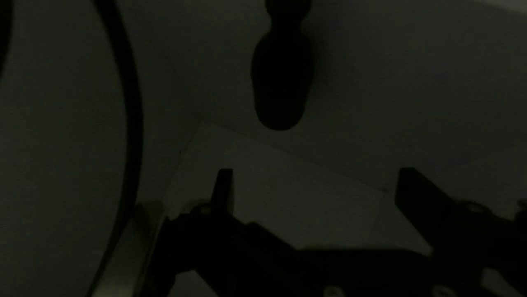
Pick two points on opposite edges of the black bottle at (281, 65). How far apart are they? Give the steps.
Physical size ≈ 3.4 cm
Opposite edges: (250, 65), (314, 65)
Size in the image = 314 - 250 = 64 px
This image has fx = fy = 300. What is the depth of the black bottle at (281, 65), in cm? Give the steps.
Distance from the camera = focal length * physical size / size in the image = 300 * 3.4 / 64 = 15.9 cm
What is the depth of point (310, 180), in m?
0.359
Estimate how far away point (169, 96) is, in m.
0.288
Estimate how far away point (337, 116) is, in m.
0.227
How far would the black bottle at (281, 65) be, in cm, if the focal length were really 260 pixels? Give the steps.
Distance from the camera = focal length * physical size / size in the image = 260 * 3.4 / 64 = 13.8 cm
